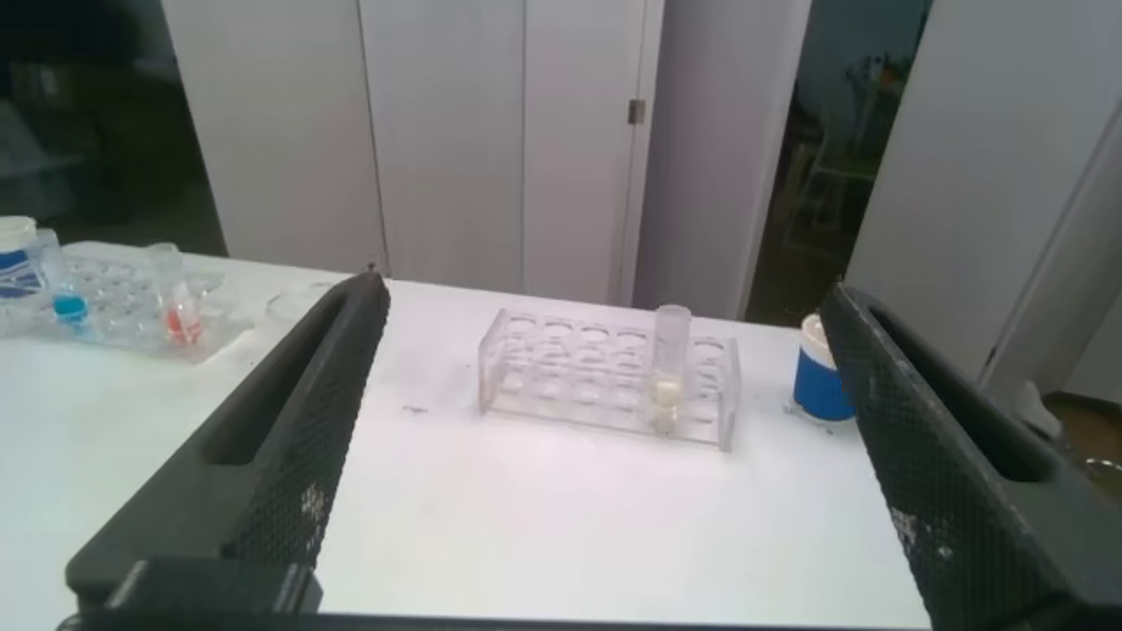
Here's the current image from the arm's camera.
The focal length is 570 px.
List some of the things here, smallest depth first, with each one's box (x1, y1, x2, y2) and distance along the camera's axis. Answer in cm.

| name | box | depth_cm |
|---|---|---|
| clear plastic test tube | [650, 305, 691, 433] | 48.4 |
| blue and white cup | [794, 314, 856, 421] | 52.9 |
| clear plastic test tube | [147, 242, 202, 345] | 59.0 |
| clear plastic test tube | [35, 230, 89, 335] | 62.7 |

